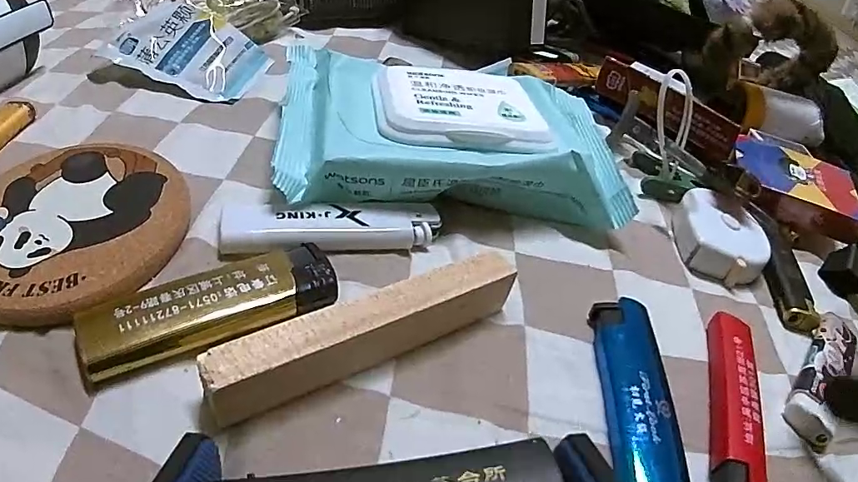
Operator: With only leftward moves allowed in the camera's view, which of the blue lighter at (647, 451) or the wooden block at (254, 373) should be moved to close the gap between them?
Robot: the blue lighter
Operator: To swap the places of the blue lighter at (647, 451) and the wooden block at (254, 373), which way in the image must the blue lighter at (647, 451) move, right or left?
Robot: left
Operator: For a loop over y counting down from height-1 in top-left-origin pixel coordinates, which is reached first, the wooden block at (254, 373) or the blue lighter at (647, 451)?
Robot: the blue lighter
